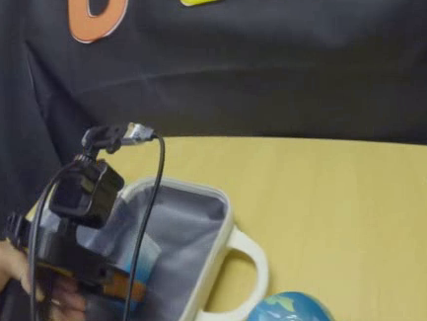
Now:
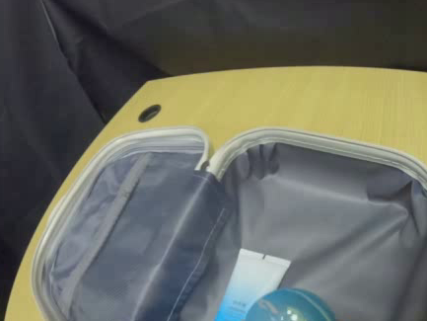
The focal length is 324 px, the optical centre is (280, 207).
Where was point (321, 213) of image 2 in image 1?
[172, 227]
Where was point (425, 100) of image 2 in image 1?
[273, 160]
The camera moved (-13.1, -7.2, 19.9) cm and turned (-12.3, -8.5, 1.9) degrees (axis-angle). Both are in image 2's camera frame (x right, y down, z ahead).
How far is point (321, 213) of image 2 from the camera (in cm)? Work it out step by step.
In image 1: (172, 227)
Lens distortion: too large to triangulate
Depth by eye ≈ 29.2 cm
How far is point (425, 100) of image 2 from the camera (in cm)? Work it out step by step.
In image 1: (273, 160)
Lens distortion: too large to triangulate
Depth by eye ≈ 40.2 cm
